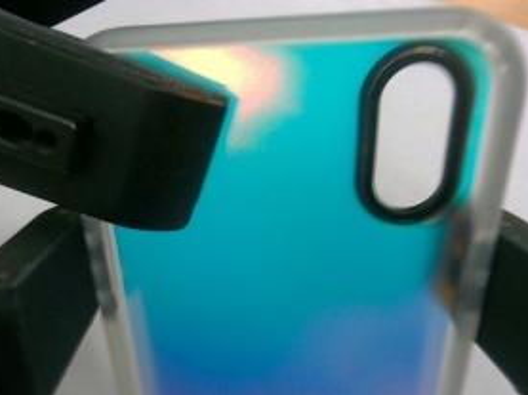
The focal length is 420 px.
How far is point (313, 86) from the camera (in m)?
0.07
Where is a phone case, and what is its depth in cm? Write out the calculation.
Position in the image: (292, 317)
Edges: (109, 247), (496, 229)
Apparent size = √((496 - 109)² + (247 - 229)²) = 387 px
Actual size ≈ 7.7 cm
Distance = focal length · actual size / apparent size = 420 · 7.7 / 387 = 8.4 cm
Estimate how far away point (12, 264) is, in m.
0.07
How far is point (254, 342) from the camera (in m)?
0.09
